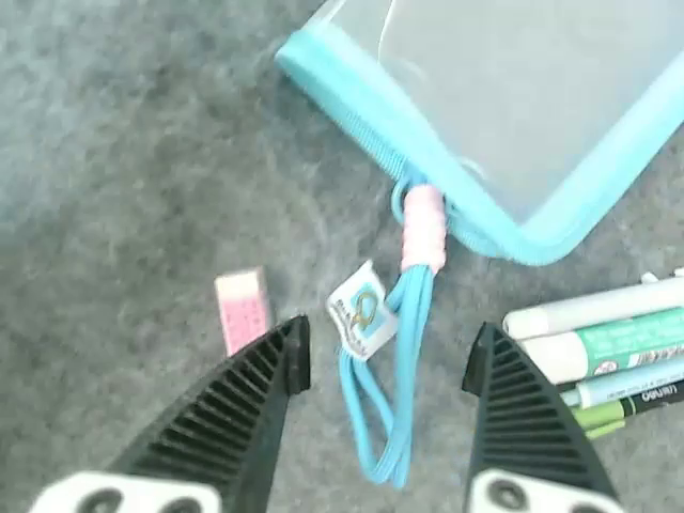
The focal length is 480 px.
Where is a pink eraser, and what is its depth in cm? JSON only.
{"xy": [244, 310], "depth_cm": 17.7}
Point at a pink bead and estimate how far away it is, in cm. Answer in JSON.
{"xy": [424, 223], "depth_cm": 17.5}
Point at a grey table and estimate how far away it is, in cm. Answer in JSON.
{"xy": [119, 140], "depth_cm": 18.1}
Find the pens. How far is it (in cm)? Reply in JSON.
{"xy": [604, 342], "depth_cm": 18.8}
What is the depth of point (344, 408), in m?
0.199
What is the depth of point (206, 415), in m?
0.094
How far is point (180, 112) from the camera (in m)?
0.181
